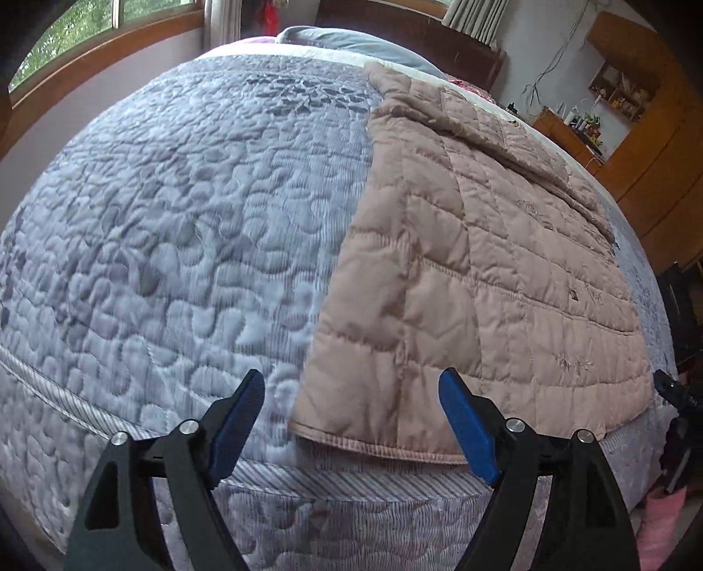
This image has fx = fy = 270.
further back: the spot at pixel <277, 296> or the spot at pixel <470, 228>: the spot at pixel <470, 228>
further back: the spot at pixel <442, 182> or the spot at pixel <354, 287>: the spot at pixel <442, 182>
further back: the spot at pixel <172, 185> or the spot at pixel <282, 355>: the spot at pixel <172, 185>
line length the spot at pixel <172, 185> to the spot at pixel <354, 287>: 6.8 inches
